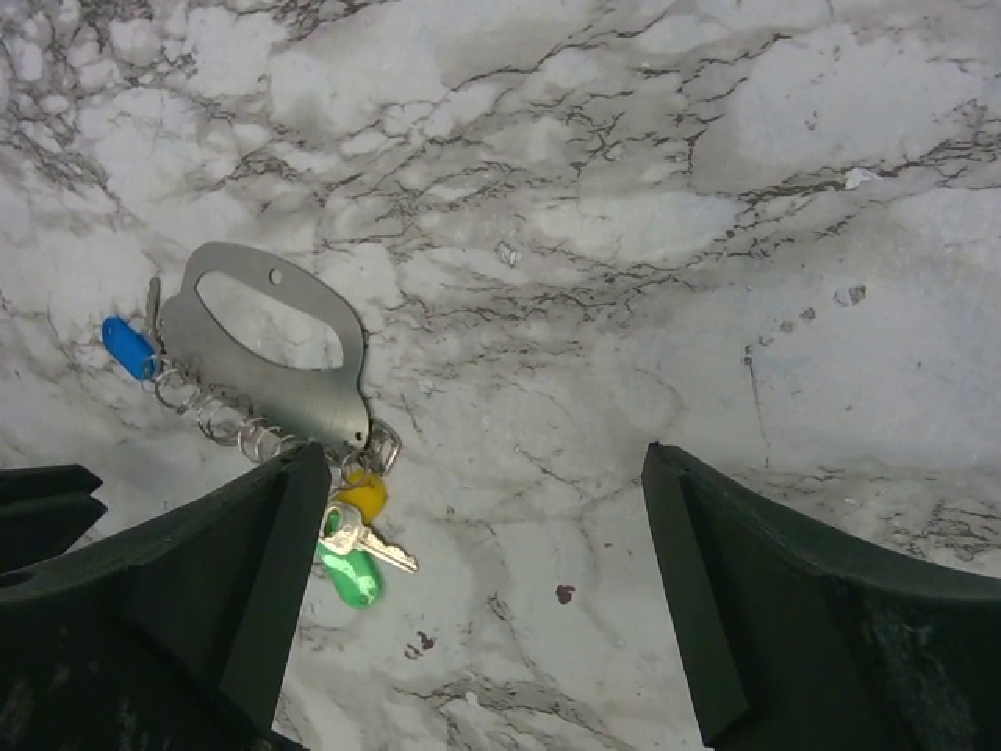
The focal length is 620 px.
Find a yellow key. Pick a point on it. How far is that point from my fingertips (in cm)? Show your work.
Where the fingertips would meet: at (481, 460), depth ≈ 14.9 cm
Yellow key: at (366, 493), depth ≈ 28.8 cm
Ahead = object depth - fingertip depth = 28.8 - 14.9 = 13.9 cm
Right of the fingertips ≈ -5.9 cm
Down from the fingertips ≈ 3.4 cm
Total distance = √(ahead² + right² + down²) = √(13.9² + (-5.9)² + 3.4²) = 15.5 cm
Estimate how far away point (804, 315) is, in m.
0.204
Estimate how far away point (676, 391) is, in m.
0.225
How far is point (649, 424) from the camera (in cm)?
23.1
